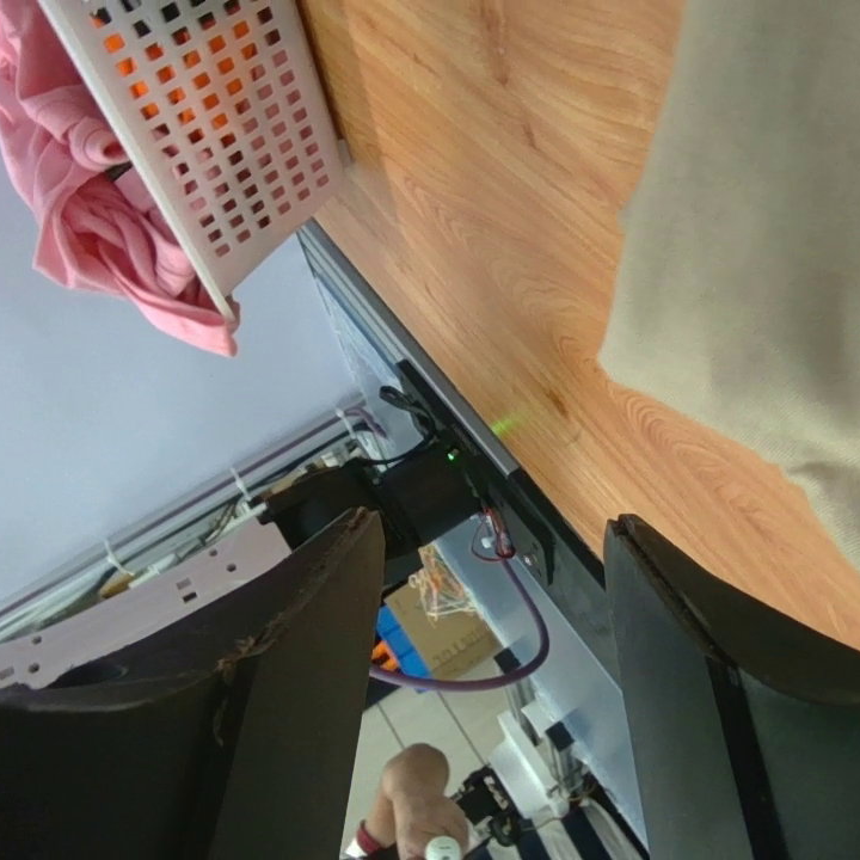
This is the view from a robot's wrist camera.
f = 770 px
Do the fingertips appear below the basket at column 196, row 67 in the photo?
Yes.
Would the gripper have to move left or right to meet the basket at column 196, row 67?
Left.
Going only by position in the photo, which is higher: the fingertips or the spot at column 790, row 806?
The fingertips.
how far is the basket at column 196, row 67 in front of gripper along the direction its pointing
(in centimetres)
Approx. 26.0cm.
